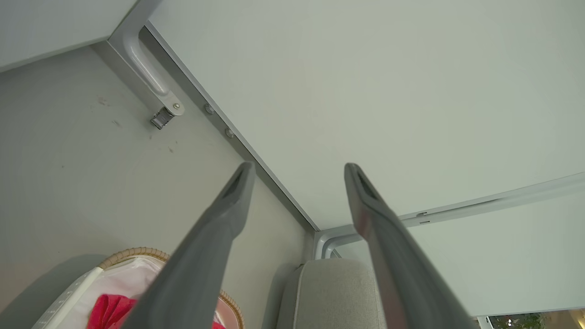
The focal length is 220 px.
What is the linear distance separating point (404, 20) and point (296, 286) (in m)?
0.727

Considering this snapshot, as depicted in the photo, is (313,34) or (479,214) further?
(479,214)

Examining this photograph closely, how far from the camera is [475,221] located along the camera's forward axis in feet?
2.531

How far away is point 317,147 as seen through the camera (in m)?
0.691

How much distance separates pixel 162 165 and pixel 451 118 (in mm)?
728

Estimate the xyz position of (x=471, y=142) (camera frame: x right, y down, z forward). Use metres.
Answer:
(0.479, -0.042, 0.586)

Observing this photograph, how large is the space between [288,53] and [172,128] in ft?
1.182

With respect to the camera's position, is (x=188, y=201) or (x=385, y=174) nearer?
(x=188, y=201)

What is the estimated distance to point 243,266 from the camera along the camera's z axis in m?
0.647

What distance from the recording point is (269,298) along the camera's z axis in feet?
2.266

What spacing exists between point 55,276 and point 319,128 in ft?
2.019

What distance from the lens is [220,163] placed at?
705 millimetres

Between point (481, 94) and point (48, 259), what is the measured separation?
89.2cm

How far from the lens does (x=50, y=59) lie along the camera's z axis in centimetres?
40.1

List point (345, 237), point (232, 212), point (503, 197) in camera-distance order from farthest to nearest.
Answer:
point (345, 237)
point (503, 197)
point (232, 212)

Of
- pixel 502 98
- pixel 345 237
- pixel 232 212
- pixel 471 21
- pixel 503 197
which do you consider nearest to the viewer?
pixel 232 212

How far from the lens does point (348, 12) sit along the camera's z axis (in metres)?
0.456

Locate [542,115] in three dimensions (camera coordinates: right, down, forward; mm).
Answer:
(592, -100, 499)

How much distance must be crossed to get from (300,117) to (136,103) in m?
0.414

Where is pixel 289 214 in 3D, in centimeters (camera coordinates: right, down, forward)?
(-1.4, 24.1, 94.0)

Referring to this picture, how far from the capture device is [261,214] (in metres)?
0.792

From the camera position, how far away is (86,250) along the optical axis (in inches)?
14.42
